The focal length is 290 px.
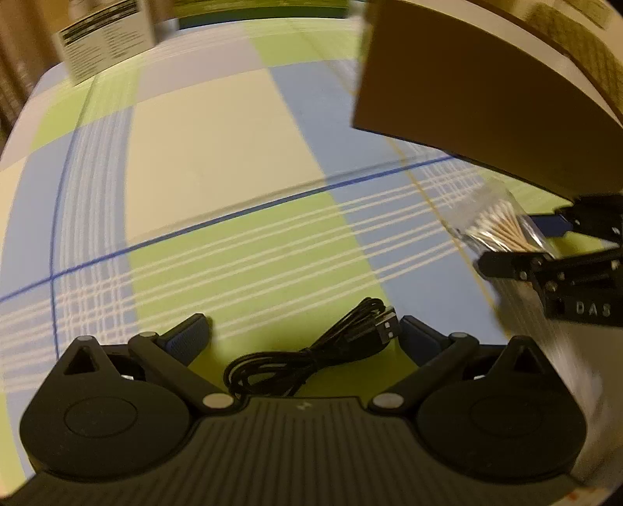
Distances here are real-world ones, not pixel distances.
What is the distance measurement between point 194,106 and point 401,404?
273 millimetres

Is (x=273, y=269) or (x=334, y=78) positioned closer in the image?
(x=273, y=269)

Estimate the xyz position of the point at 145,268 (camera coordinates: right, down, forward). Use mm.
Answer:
(-100, 12, 165)

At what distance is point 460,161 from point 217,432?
0.267 m

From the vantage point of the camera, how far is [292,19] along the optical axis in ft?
1.139

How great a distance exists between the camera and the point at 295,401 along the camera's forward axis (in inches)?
2.40

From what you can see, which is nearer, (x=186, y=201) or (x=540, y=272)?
(x=540, y=272)

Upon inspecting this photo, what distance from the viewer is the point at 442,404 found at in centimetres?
5.4

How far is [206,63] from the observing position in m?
0.271

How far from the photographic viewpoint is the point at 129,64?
0.908ft

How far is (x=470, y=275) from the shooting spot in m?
0.178

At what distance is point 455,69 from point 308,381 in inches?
8.74

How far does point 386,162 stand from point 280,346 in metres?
0.159

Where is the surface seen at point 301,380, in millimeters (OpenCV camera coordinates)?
(-1, 65, 134)

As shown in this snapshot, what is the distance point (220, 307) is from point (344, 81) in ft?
0.824

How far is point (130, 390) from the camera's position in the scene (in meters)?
0.056

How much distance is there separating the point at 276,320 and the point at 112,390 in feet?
0.356

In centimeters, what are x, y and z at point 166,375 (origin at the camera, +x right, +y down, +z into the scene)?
(-3.8, 3.5, 6.9)

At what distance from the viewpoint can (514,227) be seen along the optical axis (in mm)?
171

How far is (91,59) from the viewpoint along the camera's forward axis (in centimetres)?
24.5

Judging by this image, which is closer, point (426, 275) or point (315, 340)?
point (315, 340)

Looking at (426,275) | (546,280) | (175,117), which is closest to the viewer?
(546,280)

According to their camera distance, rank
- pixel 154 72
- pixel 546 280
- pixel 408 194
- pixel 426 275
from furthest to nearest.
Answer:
pixel 154 72
pixel 408 194
pixel 426 275
pixel 546 280
